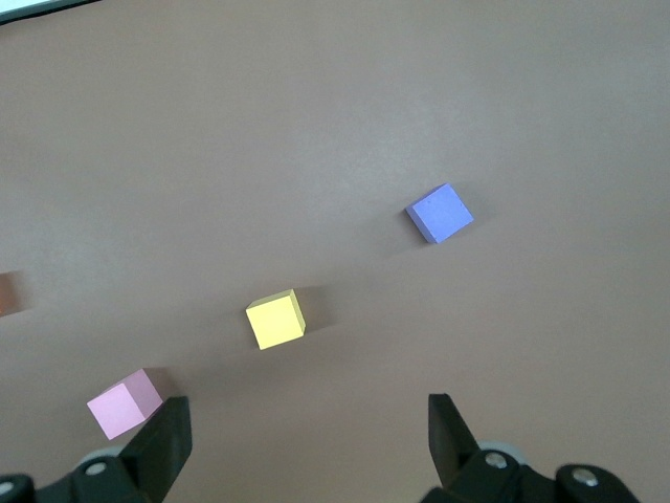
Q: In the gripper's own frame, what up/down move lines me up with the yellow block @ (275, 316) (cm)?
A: Down 7.1 cm
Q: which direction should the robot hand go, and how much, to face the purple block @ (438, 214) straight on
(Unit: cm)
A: Right 14.8 cm / up 6.7 cm
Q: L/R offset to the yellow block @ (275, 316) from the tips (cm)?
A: Left 6.9 cm
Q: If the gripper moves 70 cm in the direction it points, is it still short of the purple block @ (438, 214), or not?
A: No
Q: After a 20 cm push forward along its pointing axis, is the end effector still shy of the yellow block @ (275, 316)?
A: Yes
